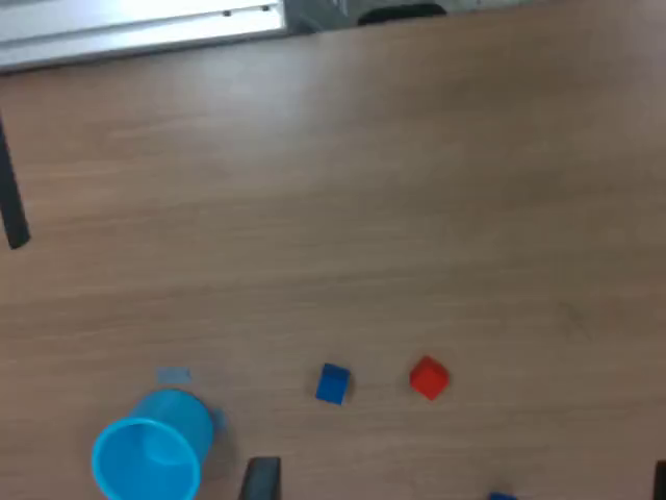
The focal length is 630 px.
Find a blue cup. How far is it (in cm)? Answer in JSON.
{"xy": [149, 455], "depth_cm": 64.2}
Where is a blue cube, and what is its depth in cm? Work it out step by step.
Location: (334, 380)
Opposite edges: (328, 402), (338, 366)
Span in the image = √((338 − 328)² + (402 − 366)²) = 37 px
Physical span ≈ 3.4 cm
Depth = focal length × physical span / span in the image = 630 × 3.4 / 37 = 57.9 cm
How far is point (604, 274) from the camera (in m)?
0.56
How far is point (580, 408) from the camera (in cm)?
59.1
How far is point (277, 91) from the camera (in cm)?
54.4
